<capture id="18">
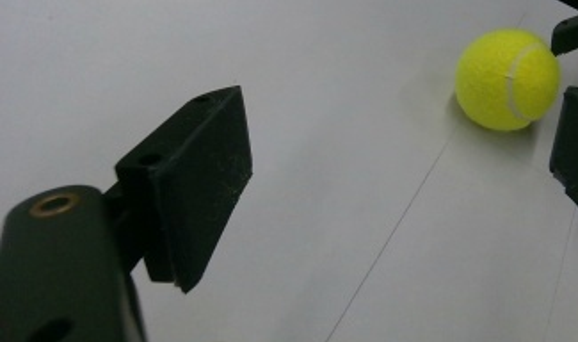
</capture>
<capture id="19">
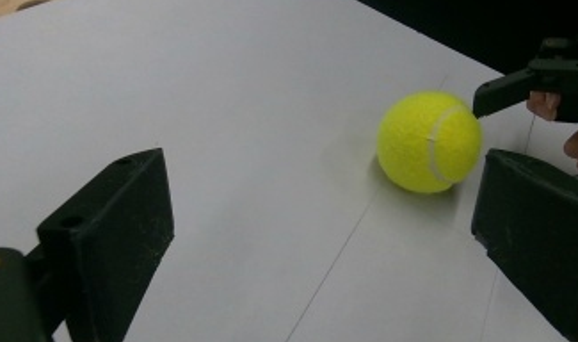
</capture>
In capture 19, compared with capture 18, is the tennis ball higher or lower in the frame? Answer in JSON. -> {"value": "lower"}
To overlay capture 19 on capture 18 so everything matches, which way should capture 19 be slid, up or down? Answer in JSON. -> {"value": "up"}
